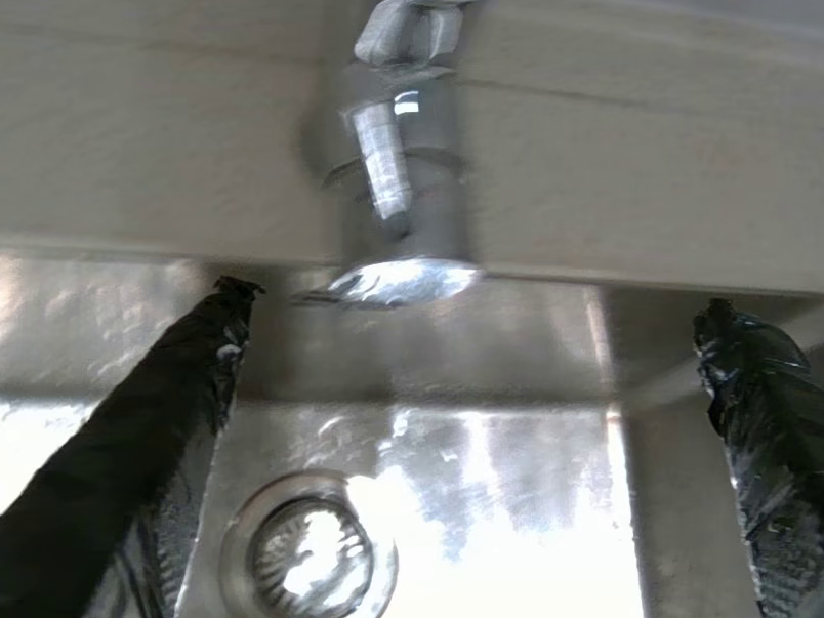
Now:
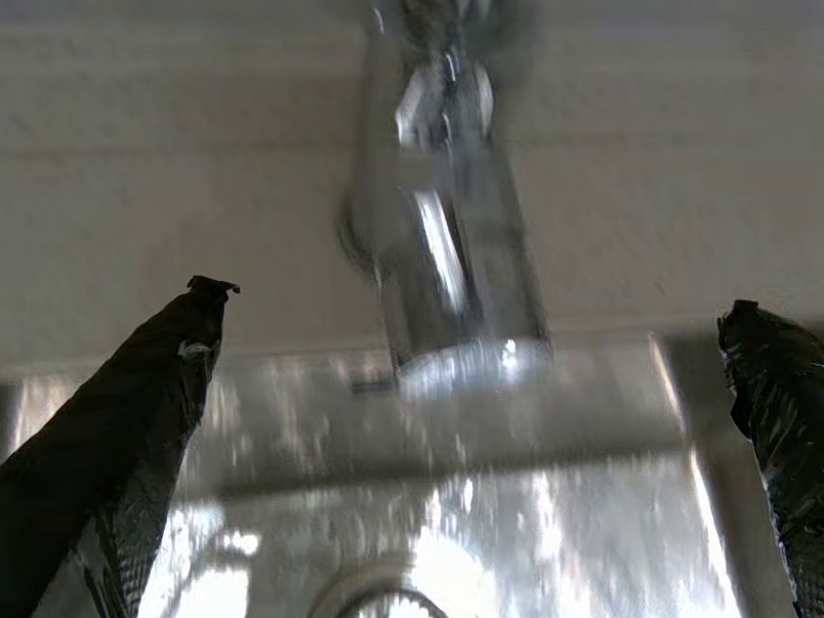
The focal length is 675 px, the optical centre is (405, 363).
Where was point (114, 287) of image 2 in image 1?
[68, 173]
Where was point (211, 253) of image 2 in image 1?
[167, 153]
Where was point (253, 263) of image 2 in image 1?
[210, 172]
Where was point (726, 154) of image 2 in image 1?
[669, 122]
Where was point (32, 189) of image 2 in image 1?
out of view
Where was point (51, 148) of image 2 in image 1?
[15, 26]
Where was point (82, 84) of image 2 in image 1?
out of view
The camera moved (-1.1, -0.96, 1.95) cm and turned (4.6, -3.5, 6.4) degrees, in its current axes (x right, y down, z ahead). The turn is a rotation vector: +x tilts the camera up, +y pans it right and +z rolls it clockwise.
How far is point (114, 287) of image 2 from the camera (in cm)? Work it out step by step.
In image 1: (68, 173)
Lens distortion: small
Corrected for the turn = (68, 173) rotated by (-4.6, 3.5, -6.4) degrees = (108, 269)
Shift in y = 269 - 287 = -18 px
Pixels from centre = 269 - 363 = -94 px
Depth = (focal length · move down - pixels from centre · move ahead) / shift = (675 · (-0.96) - (-94) · 1.95) / (-18) = (-648 - (-183.3)) / (-18) = -464.7 / (-18) = 25.8 cm
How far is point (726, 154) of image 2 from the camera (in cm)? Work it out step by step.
In image 1: (669, 122)
Lens distortion: small
Corrected for the turn = (669, 122) rotated by (-4.6, 3.5, -6.4) degrees = (684, 147)
Shift in x = 684 - 726 = -42 px
Pixels from centre = 684 - 405 = 279 px
Depth = (focal length · move right - pixels from centre · move ahead) / shift = (675 · (-1.1) - 279 · 1.95) / (-42) = (-742.5 - 544.05) / (-42) = -1286.55 / (-42) = 30.6 cm
